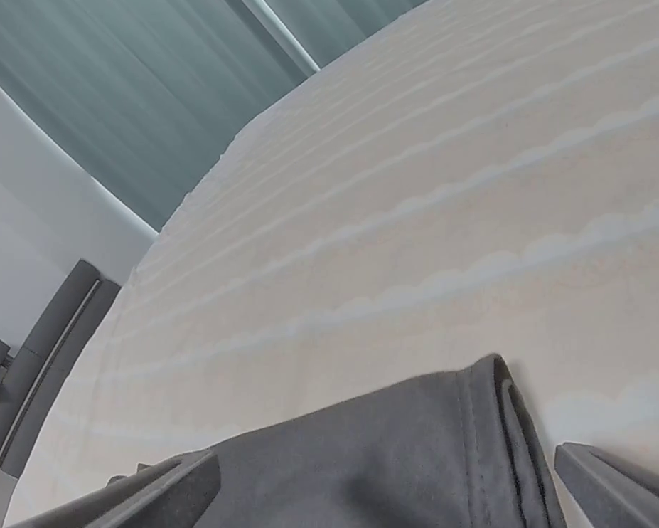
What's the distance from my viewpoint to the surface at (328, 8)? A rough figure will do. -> 4 feet
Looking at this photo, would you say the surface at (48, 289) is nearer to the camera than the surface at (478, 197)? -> No
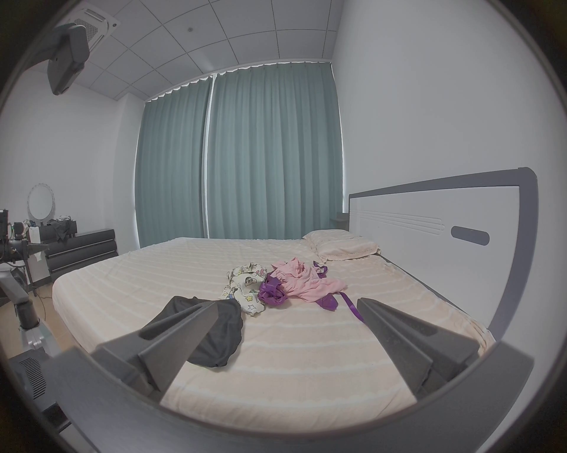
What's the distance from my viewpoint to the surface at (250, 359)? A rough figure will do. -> 1 foot
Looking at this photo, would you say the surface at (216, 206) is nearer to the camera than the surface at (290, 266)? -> No
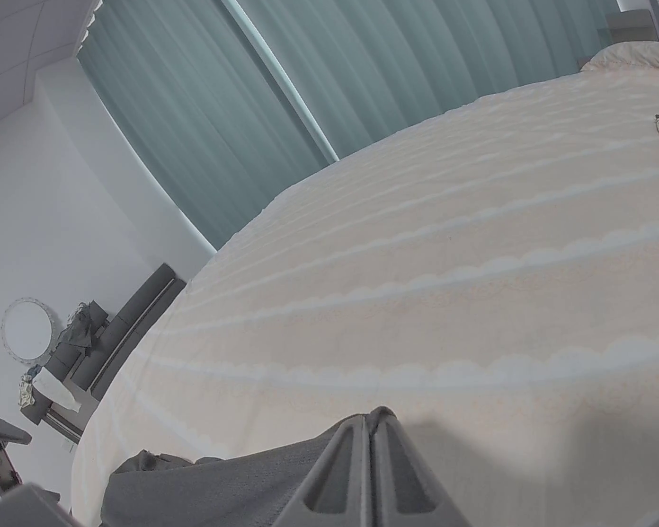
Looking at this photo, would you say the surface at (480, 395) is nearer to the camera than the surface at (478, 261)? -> Yes
